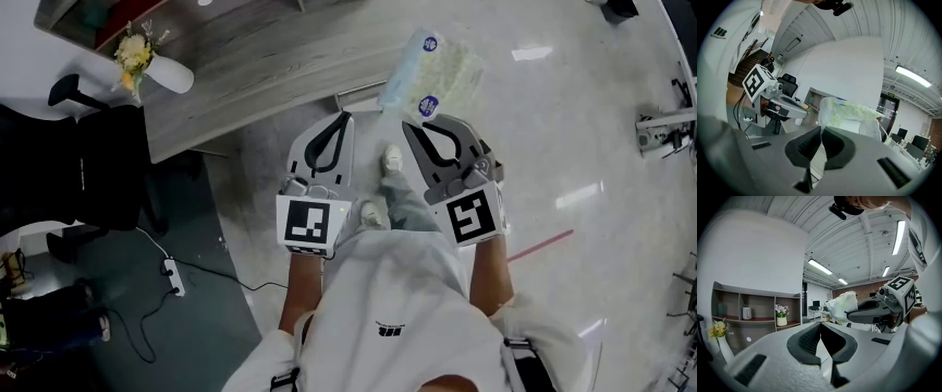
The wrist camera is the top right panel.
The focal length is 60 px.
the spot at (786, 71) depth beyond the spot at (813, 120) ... 1828 mm
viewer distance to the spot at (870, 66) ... 582 mm
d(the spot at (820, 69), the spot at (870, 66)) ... 878 mm
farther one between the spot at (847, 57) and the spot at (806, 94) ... the spot at (806, 94)
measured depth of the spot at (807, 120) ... 963 mm
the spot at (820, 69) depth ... 1124 mm
